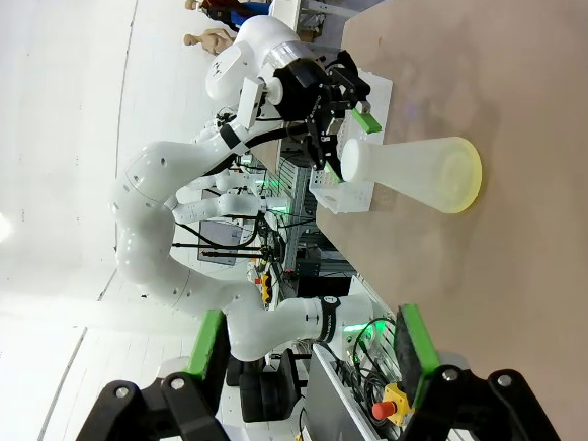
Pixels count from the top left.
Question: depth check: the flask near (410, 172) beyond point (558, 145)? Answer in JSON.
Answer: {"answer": true}

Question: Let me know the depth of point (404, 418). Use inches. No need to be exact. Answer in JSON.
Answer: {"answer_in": 27}

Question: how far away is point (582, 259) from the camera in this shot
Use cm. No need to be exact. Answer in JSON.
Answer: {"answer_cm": 27}

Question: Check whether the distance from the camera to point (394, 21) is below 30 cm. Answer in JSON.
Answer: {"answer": false}

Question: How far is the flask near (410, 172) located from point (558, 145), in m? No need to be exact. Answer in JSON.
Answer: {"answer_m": 0.17}

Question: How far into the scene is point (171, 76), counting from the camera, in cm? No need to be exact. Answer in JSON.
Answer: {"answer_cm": 357}

